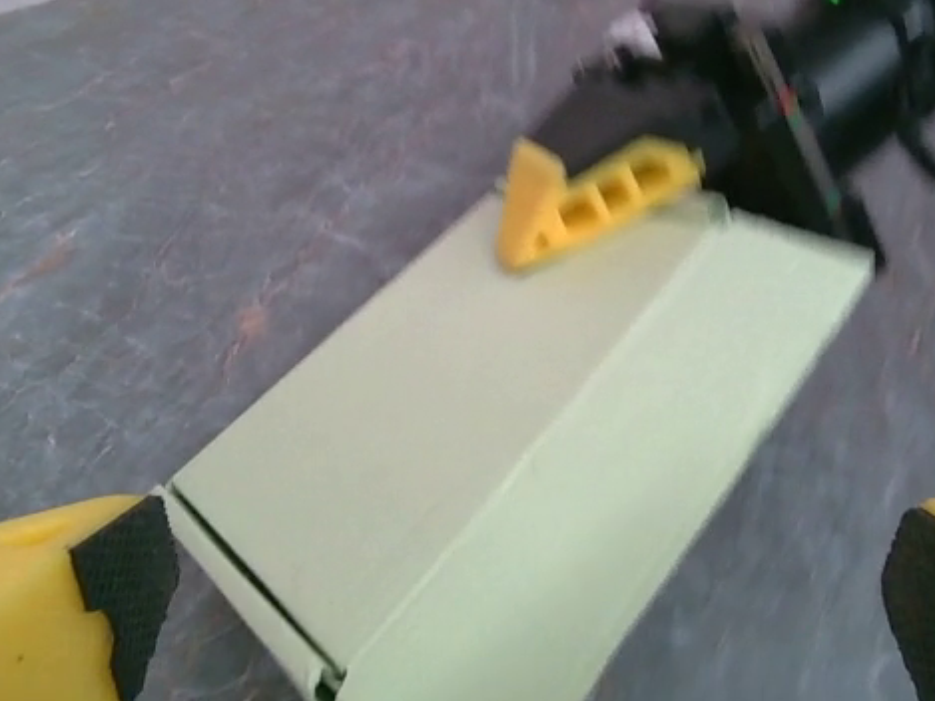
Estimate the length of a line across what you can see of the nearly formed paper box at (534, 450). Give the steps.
Actual size ~ 15.7 cm
Endpoints: (287, 674), (779, 229)
Size in the image = sqrt((779 - 287)**2 + (674 - 229)**2) = 663 px
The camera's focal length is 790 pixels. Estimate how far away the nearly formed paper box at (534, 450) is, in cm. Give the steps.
Depth = focal length * actual size / size in the image = 790 * 15.7 / 663 = 18.7 cm
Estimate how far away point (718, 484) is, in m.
0.17
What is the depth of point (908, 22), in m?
0.24
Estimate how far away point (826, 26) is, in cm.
24.1
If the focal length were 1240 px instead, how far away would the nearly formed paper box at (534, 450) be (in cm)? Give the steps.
Depth = focal length * actual size / size in the image = 1240 * 15.7 / 663 = 29.4 cm
